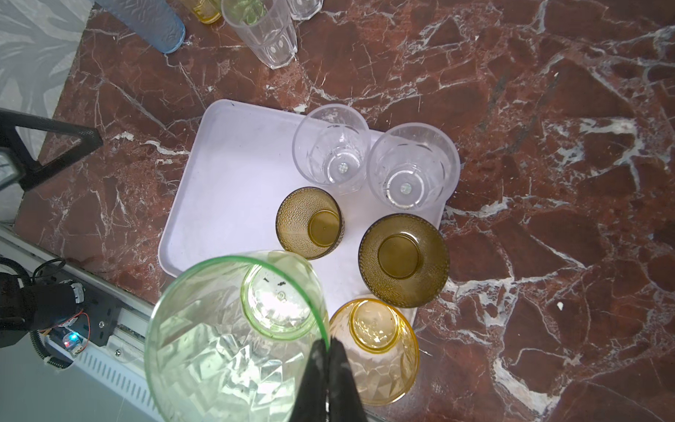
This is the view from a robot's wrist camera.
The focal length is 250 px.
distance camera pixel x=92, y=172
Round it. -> Its depth is about 18 in.
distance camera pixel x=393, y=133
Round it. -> Its depth is about 10 in.
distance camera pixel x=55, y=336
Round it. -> Its depth is about 16 in.
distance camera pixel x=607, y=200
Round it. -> Its depth is about 11 in.
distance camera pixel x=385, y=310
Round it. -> Its depth is about 12 in.
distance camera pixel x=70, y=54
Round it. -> Its depth is about 21 in.
